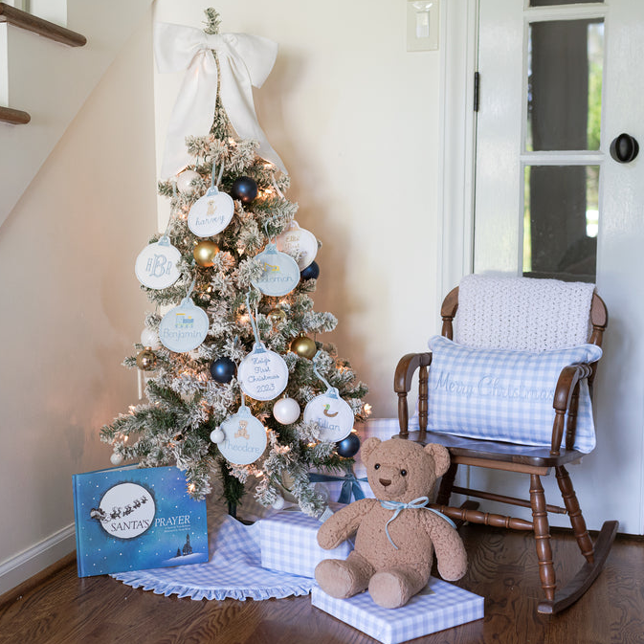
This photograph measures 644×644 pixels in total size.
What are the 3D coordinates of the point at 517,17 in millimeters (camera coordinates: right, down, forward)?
(568, -886, 2339)

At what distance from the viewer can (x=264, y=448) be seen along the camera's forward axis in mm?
1990

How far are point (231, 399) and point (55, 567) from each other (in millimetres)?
638

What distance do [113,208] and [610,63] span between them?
1.50 m

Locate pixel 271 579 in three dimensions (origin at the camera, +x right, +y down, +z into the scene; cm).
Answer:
(-13, 64, 198)

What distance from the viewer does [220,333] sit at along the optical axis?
6.68 ft

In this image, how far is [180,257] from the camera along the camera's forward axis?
206 centimetres

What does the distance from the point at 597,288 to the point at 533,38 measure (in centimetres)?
75

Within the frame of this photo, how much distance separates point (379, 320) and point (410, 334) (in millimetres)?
110

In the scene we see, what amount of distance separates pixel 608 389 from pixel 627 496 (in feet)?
1.05

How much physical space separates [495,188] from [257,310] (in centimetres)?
84

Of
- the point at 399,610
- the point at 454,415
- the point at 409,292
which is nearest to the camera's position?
the point at 399,610

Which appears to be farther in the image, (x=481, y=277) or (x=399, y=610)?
(x=481, y=277)

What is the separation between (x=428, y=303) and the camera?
8.19ft

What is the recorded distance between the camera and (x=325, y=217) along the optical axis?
8.38 ft

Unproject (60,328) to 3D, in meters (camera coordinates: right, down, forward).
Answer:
(-0.70, 0.02, 2.14)

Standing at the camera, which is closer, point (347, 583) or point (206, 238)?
point (347, 583)

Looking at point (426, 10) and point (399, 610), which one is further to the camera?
point (426, 10)

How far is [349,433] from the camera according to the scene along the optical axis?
2.07 m

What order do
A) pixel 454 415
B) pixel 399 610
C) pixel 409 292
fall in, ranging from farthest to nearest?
1. pixel 409 292
2. pixel 454 415
3. pixel 399 610

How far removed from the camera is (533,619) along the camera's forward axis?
5.86ft

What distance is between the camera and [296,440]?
2081 mm

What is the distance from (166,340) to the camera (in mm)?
1999
